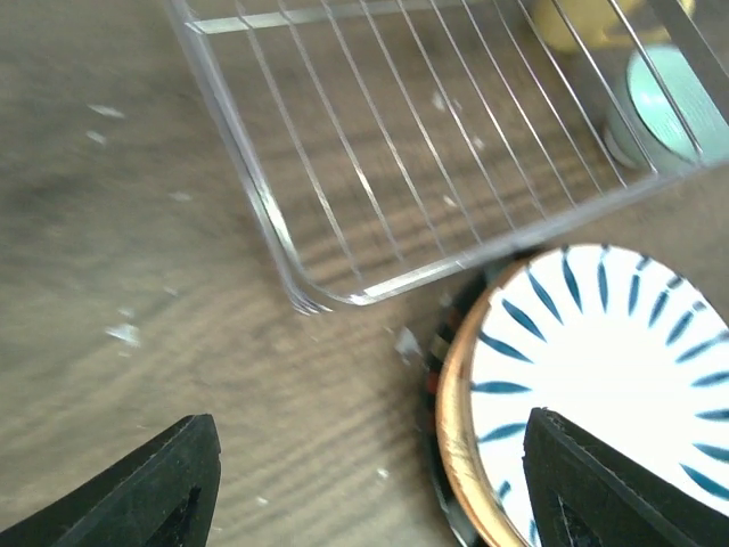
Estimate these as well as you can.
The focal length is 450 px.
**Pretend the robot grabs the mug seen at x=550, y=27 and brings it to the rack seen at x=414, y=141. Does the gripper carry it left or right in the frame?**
left

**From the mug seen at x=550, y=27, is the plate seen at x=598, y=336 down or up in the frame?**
down

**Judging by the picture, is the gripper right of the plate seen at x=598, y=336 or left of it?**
left

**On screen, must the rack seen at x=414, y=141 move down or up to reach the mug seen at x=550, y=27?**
up

